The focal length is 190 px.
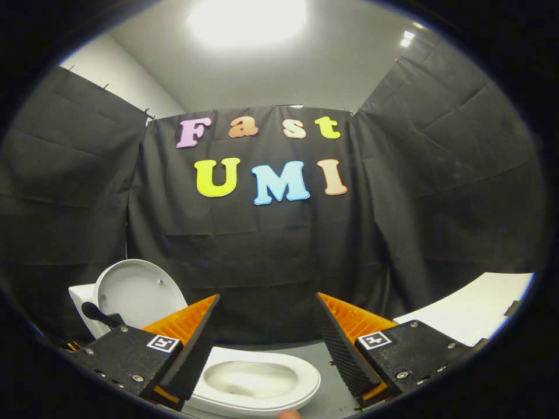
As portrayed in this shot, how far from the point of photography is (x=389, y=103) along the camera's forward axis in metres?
0.970

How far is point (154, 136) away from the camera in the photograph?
47.99 inches

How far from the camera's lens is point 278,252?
113.7cm

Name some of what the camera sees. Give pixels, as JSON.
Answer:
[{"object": "toilet lid", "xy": [140, 291]}, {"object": "seat", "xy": [257, 382]}]

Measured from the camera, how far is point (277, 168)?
1.354 meters

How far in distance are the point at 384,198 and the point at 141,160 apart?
1714 mm

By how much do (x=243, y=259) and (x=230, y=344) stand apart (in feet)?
2.262

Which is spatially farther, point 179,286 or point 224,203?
point 224,203

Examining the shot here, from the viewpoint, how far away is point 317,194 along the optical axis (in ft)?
4.251

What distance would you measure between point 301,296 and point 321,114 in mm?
1789

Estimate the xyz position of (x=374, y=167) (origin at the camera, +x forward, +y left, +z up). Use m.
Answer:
(1.192, -0.666, 0.343)

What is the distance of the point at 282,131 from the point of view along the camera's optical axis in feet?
4.930

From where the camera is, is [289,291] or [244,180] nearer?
[289,291]

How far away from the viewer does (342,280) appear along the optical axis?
3.708 ft

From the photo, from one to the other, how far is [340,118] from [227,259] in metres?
1.731

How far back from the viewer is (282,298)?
3.426 ft

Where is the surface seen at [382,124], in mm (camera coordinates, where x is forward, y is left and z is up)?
(1115, -751, 712)
